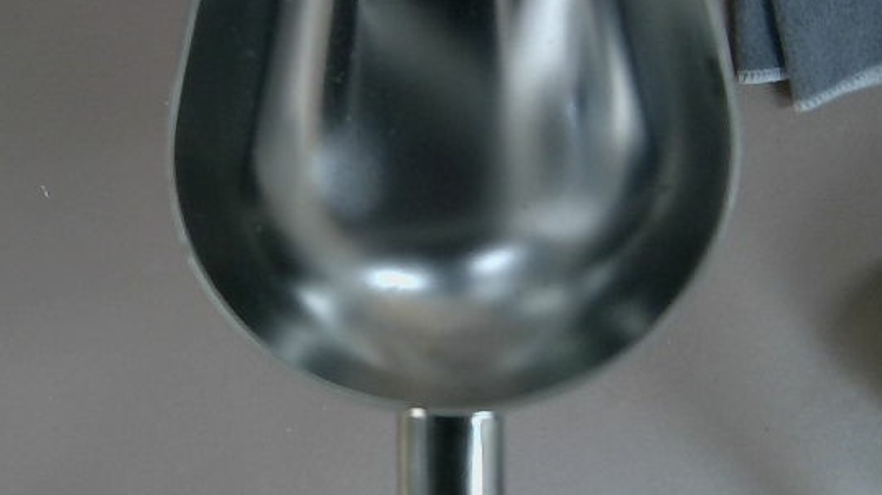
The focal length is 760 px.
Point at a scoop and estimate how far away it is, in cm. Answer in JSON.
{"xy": [453, 132], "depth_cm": 13.3}
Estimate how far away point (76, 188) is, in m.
0.33
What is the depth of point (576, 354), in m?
0.13
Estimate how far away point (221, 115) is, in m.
0.14
